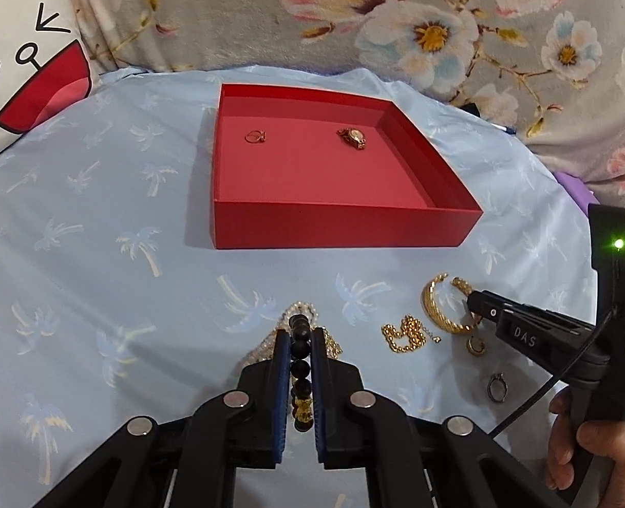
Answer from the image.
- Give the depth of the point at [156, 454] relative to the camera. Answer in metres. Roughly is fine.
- That's 0.05 metres.
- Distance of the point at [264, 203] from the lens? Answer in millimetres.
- Roughly 211 millimetres from the viewpoint.
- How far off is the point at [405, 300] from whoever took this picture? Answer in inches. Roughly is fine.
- Its depth is about 10 inches.
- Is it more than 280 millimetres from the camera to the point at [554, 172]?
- Yes
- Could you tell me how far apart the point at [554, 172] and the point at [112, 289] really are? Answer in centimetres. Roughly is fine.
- Around 84 centimetres.
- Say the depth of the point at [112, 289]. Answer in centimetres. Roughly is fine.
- Roughly 19 centimetres.
